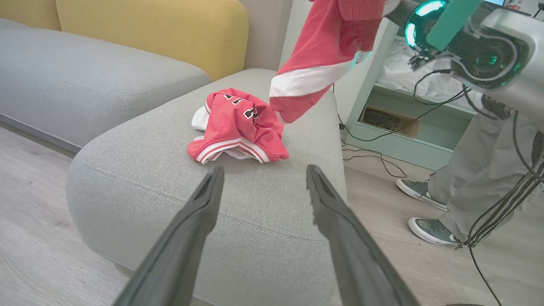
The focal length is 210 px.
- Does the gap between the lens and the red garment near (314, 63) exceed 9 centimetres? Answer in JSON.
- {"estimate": true}
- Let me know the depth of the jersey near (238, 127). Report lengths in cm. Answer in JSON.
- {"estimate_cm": 35.0}
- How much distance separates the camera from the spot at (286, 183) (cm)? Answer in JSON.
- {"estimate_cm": 38.5}
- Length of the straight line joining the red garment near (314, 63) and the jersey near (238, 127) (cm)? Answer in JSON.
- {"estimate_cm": 16.6}
